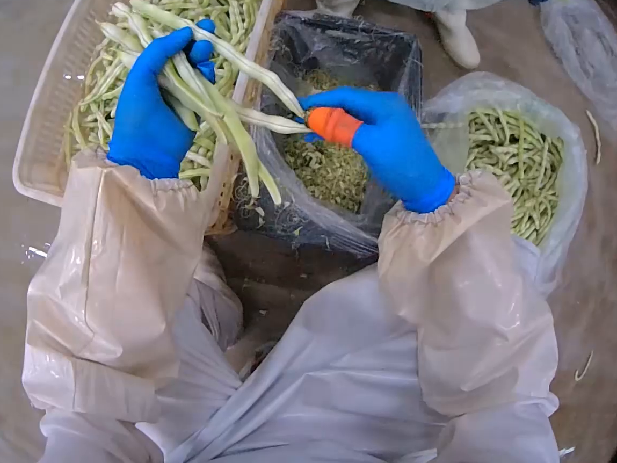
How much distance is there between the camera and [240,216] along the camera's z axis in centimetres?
51.1

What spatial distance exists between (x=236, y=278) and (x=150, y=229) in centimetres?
50.7

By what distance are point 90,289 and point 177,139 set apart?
136mm

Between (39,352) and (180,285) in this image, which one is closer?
(39,352)

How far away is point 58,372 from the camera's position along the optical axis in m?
0.192

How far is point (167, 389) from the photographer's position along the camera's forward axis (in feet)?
1.088

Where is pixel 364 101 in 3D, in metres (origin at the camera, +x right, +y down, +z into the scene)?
(0.049, -0.106, 0.255)

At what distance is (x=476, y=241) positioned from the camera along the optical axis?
9.83 inches

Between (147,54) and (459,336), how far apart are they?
35.6 cm

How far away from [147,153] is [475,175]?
0.271 m

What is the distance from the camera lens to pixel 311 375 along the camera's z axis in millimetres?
358

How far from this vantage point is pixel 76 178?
189 mm

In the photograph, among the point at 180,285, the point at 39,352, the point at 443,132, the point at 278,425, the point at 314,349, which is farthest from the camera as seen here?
the point at 443,132

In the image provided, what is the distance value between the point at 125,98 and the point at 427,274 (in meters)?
0.298

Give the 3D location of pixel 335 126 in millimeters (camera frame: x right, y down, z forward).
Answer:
(23, -83, 252)

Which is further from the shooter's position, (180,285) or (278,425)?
(278,425)

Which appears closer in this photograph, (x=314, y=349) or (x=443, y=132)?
(x=314, y=349)

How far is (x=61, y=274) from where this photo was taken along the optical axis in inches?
8.01

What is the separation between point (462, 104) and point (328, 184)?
1.130 feet

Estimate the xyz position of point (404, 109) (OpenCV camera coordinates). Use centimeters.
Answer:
(8.2, -9.9, 25.3)

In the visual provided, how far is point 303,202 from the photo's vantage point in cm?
52.1

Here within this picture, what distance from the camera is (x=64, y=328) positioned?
0.686 feet

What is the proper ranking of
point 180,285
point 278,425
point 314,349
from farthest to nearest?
point 314,349 > point 278,425 > point 180,285
